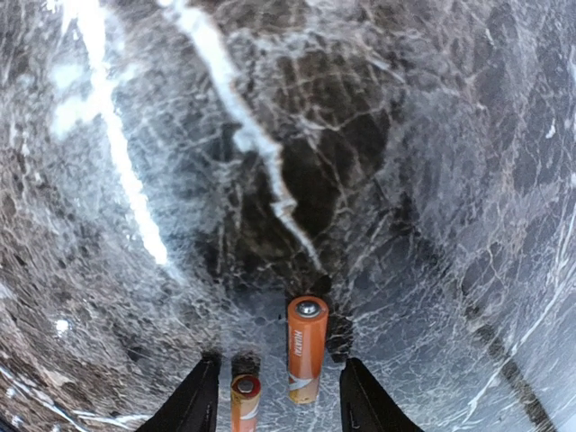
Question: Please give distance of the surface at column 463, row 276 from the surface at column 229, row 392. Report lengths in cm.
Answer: 9.2 cm.

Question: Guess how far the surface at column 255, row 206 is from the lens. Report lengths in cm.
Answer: 6.8 cm.

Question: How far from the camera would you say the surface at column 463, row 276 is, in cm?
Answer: 8.3 cm.

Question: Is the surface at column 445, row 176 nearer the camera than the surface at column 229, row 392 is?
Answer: Yep.

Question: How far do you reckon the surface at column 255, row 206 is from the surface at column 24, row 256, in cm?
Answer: 7.2 cm.

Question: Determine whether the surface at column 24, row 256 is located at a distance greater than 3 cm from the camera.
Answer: Yep.

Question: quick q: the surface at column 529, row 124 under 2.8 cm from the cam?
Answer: Nope.

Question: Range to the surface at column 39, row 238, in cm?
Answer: 6.7 cm.

